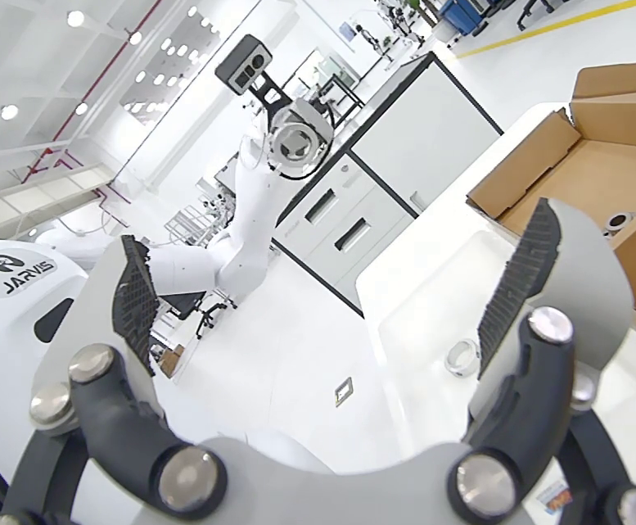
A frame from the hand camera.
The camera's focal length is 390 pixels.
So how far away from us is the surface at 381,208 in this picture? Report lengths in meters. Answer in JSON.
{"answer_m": 1.16}
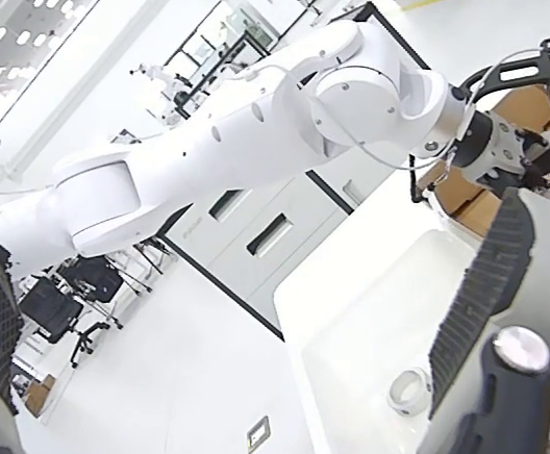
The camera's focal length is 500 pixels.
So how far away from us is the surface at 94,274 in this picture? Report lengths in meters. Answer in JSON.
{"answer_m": 4.20}
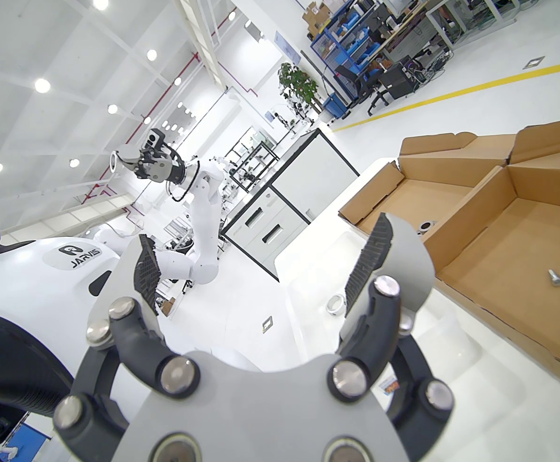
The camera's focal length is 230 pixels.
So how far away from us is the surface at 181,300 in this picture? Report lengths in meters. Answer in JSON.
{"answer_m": 4.76}
